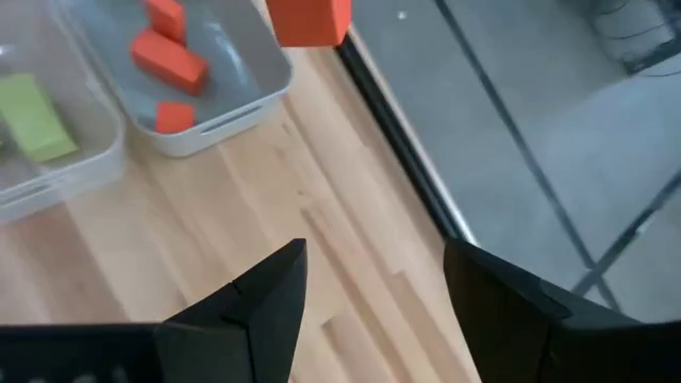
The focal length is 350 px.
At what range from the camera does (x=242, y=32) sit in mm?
386

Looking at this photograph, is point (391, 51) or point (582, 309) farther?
point (391, 51)

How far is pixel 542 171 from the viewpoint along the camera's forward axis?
1.89m

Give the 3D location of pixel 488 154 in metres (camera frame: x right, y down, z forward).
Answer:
(0.714, -0.191, 1.748)

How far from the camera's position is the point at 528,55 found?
2.05 meters

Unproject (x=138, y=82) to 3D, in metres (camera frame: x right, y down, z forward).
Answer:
(-0.207, -0.109, 0.338)

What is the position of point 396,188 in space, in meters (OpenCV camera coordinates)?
(0.060, -0.005, 0.431)

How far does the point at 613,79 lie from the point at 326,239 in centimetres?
284.6

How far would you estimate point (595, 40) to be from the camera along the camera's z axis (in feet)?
7.79

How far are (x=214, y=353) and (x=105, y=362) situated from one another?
0.047 ft

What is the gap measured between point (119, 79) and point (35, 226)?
15.1 cm

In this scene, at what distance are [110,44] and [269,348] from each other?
0.39m

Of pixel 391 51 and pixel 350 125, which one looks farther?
pixel 391 51

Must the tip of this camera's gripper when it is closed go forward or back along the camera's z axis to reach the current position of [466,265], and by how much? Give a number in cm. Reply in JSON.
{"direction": "back", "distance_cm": 2.1}

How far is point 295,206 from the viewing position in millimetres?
374

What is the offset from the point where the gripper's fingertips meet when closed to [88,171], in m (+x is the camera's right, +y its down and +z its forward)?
(-0.208, -0.034, 0.152)

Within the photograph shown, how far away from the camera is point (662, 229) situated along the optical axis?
224.2 centimetres

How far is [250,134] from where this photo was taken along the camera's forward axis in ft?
1.22

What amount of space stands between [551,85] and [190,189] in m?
2.32

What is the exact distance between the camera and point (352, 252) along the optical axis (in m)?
0.39

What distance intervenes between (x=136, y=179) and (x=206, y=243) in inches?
3.43

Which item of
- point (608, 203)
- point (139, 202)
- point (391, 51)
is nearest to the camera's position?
point (139, 202)

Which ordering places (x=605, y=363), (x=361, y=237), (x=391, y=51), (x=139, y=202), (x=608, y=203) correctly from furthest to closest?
(x=608, y=203) → (x=391, y=51) → (x=361, y=237) → (x=139, y=202) → (x=605, y=363)

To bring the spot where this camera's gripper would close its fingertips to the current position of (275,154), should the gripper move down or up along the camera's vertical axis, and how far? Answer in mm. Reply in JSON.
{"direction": "up", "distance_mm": 60}

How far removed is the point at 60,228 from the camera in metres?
0.29

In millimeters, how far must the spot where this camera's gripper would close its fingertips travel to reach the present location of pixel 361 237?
288

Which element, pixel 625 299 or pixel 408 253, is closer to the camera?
pixel 408 253
